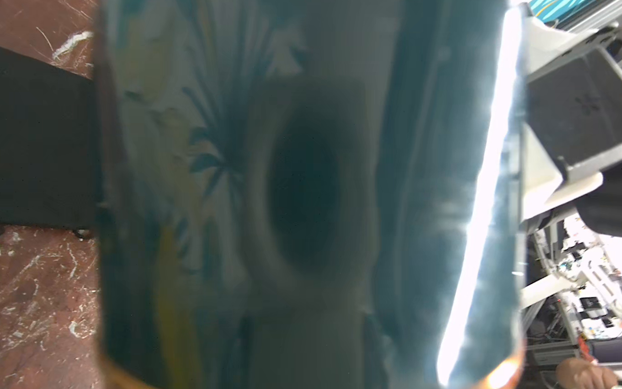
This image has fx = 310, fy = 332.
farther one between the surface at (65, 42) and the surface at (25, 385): the surface at (65, 42)
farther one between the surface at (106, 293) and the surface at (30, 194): the surface at (30, 194)
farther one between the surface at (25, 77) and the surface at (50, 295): the surface at (25, 77)
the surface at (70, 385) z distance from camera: 30.2 centimeters
